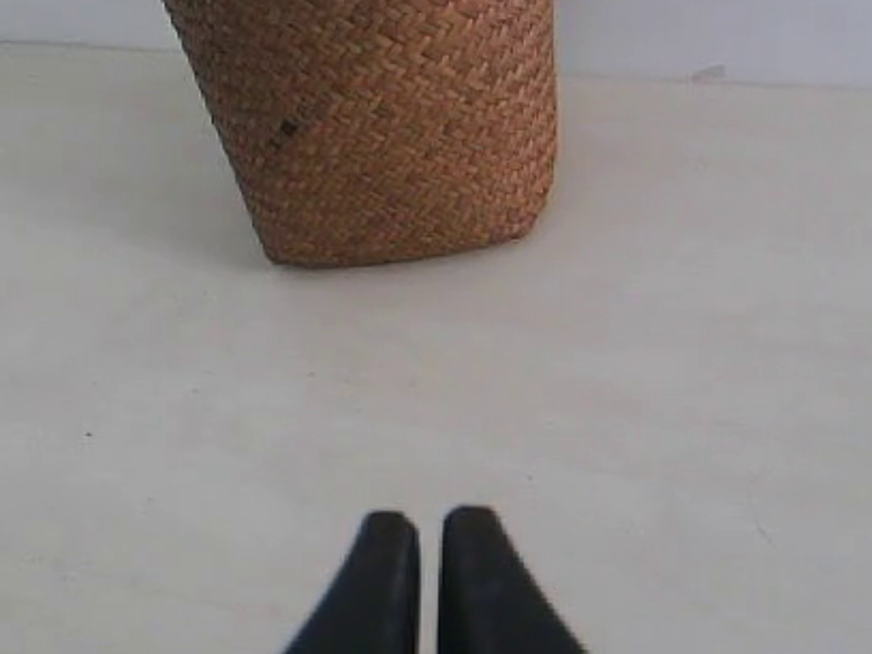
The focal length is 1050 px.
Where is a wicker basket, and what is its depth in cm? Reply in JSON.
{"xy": [364, 20], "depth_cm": 49.6}
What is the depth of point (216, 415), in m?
0.536
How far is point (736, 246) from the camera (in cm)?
56.4
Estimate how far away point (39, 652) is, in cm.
44.1
